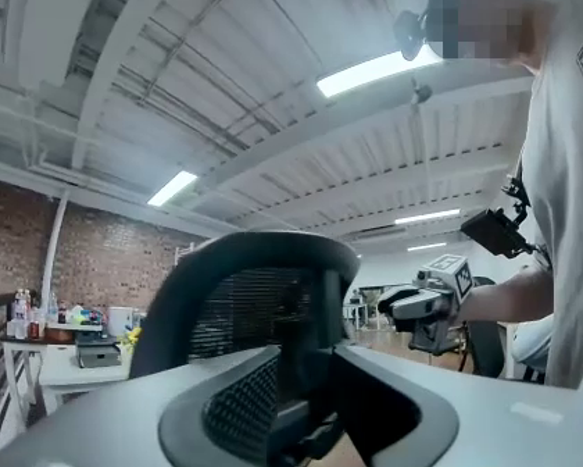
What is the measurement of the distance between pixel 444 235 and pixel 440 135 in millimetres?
2805

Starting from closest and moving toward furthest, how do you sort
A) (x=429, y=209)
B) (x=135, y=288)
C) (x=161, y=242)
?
(x=135, y=288), (x=161, y=242), (x=429, y=209)

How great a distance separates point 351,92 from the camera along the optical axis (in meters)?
1.81

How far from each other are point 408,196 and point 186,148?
4.01 metres

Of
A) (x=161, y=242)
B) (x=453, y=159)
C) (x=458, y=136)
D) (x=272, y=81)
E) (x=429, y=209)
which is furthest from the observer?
(x=429, y=209)

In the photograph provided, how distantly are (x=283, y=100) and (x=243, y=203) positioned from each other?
230.1cm

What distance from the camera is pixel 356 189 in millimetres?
3411

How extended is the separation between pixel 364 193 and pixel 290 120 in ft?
5.81

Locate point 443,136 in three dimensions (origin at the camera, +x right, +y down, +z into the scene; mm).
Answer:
(1951, -1293, 2241)

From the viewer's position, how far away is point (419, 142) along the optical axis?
2412mm

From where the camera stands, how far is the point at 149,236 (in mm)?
3401

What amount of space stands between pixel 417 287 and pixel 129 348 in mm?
1184

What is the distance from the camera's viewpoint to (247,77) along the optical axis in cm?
167.5

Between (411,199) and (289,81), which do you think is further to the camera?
(411,199)

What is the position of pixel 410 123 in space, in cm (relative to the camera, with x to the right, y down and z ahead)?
(137.0, -132.1, 211.9)

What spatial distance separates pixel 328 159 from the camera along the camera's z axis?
2.90m

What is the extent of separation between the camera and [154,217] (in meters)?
3.53

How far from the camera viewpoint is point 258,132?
2393mm

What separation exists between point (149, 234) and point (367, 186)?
12.721 feet

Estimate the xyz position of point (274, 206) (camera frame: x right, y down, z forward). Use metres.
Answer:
(-0.367, -0.576, 4.421)

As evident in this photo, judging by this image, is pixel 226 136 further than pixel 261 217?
No

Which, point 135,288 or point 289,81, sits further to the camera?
point 135,288

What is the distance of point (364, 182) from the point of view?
3331 mm
